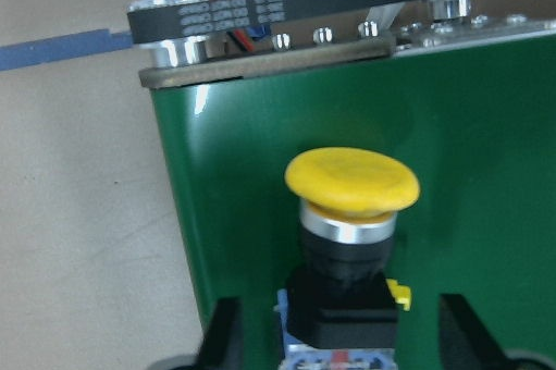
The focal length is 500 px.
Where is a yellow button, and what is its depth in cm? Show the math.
Location: (353, 182)
Edge pixels: (286, 182), (418, 182)
Size in the image = 418 - 286 = 132 px
True size ≈ 4.1 cm
Distance = focal length * true size / size in the image = 500 * 4.1 / 132 = 15.5 cm
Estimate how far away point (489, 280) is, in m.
0.183
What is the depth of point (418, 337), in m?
0.185
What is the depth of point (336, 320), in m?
0.151
